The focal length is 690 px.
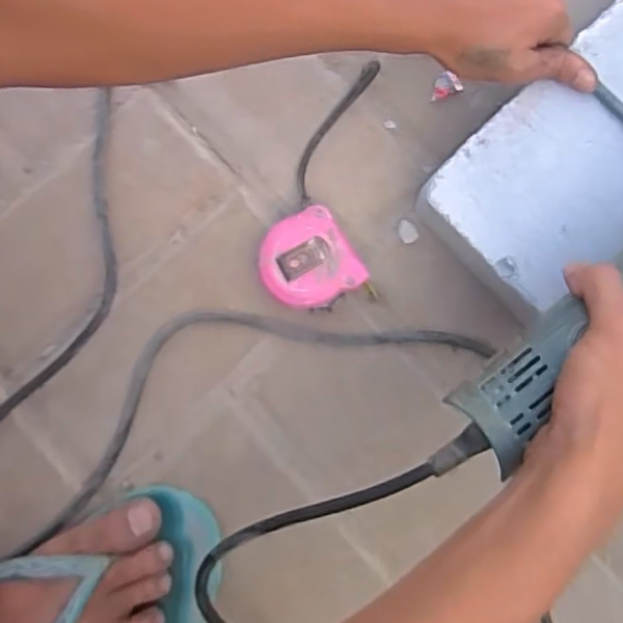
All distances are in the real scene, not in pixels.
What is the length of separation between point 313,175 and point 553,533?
1.006 feet

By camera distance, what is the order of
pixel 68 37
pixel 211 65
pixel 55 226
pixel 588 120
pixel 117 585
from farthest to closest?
pixel 55 226 → pixel 117 585 → pixel 588 120 → pixel 211 65 → pixel 68 37

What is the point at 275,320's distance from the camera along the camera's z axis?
19.56 inches

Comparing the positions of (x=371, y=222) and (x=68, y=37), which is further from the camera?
(x=371, y=222)

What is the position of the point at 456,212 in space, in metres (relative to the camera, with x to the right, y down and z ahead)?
(0.090, -0.062, 0.414)

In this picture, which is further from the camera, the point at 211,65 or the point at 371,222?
the point at 371,222

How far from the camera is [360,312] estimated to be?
1.607 feet

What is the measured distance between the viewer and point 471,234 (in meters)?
0.41

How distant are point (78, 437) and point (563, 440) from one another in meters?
0.34

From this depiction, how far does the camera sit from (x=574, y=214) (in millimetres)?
399

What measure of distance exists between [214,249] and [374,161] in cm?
13.0

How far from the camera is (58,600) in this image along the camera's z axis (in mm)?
461

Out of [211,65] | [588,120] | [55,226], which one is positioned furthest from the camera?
[55,226]

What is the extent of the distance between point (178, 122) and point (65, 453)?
9.49 inches

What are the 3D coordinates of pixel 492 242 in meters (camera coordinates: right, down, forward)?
(0.111, -0.043, 0.407)

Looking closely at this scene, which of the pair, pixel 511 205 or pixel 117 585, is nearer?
pixel 511 205

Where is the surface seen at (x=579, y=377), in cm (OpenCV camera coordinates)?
(12.0, 2.9, 30.0)

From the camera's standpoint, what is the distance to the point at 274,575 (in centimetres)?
49.7

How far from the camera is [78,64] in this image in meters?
0.29

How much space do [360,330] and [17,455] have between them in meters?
0.24

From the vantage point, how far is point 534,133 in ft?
1.33

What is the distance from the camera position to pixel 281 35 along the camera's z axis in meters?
0.32

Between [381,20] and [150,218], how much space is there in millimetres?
241
